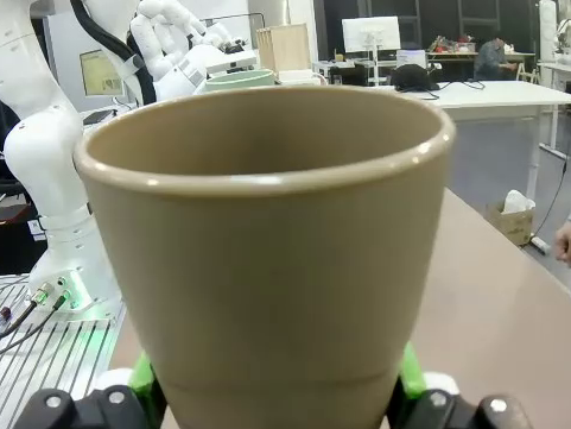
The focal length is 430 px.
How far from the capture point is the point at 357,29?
15.205 feet

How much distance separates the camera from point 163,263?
0.202 ft

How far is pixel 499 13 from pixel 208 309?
24.389ft

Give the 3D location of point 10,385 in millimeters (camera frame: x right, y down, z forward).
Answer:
(-469, 302, 587)

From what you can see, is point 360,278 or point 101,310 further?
point 101,310

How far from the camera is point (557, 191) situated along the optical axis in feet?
9.761

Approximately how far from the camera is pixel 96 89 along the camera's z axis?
2882 mm

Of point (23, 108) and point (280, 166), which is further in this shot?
point (23, 108)

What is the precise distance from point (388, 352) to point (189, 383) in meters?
0.040

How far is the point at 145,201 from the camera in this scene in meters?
0.056

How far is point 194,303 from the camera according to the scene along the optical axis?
6.4 cm

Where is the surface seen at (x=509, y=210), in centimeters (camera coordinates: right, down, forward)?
(136.8, -1.4, 235.4)

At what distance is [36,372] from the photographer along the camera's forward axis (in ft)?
2.041

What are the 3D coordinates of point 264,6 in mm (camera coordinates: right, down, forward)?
(-261, -2913, 5498)

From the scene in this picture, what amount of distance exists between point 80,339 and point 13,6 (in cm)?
62.0

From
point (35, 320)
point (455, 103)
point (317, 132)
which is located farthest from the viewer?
point (455, 103)

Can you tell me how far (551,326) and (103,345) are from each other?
0.710 metres

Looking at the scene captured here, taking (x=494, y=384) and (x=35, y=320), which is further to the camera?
(x=35, y=320)

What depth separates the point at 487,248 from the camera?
0.629 m

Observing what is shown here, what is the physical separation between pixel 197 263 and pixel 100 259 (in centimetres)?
82.7

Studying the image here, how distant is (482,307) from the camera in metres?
0.507

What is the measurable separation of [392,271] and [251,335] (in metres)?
0.025

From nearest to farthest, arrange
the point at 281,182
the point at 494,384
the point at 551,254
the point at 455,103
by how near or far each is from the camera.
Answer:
the point at 281,182 < the point at 494,384 < the point at 455,103 < the point at 551,254
